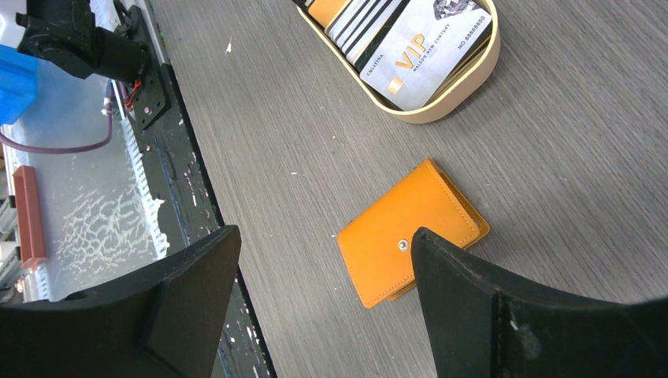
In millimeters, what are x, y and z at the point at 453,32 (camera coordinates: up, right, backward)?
(114, 87, -240)

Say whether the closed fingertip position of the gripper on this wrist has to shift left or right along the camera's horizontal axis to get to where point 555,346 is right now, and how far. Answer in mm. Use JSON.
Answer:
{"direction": "right", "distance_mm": 40}

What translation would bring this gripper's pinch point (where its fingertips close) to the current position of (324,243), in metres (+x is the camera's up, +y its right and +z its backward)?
(-0.031, -0.003, -0.180)

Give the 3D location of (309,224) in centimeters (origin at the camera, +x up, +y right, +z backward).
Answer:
(-3.1, -2.0, -34.0)

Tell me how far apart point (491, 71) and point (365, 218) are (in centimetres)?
14.7

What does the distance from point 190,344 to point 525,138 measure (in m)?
0.249

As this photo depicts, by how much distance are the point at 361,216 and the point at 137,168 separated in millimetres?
380

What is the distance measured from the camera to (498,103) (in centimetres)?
25.6

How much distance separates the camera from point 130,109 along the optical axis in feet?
1.692

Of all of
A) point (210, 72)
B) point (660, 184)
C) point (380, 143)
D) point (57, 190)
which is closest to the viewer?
point (660, 184)

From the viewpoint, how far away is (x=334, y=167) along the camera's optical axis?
0.329m

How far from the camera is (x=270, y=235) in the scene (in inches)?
14.39

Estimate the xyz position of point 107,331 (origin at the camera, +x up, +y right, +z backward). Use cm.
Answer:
(-2.5, -4.1, -6.2)

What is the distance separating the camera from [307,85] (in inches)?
13.82

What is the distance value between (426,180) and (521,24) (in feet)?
0.446

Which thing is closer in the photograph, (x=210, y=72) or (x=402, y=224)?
(x=402, y=224)

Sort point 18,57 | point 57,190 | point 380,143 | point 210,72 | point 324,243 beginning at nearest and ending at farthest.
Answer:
1. point 380,143
2. point 324,243
3. point 210,72
4. point 57,190
5. point 18,57

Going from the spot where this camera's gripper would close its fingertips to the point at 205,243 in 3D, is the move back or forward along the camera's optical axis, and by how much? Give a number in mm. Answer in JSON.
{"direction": "back", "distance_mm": 31}

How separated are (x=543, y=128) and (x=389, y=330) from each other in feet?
0.651

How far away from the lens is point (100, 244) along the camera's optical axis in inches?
21.45

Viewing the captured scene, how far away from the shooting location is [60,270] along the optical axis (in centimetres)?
61.5

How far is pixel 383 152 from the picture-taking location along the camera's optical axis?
0.995ft

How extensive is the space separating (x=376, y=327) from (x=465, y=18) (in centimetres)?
25.3

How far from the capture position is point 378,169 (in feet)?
1.000

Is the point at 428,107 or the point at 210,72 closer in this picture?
the point at 428,107

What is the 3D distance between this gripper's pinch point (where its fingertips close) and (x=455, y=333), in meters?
0.068

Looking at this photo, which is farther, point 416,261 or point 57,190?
point 57,190
